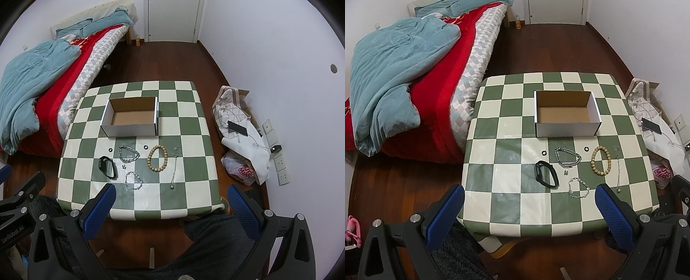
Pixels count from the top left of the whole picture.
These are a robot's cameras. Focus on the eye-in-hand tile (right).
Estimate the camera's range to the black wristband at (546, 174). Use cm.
39.7
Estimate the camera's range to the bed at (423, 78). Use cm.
59.5
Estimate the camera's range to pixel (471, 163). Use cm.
43.5
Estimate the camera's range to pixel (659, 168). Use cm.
57.9
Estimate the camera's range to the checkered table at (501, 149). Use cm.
44.7
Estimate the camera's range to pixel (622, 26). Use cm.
96.4
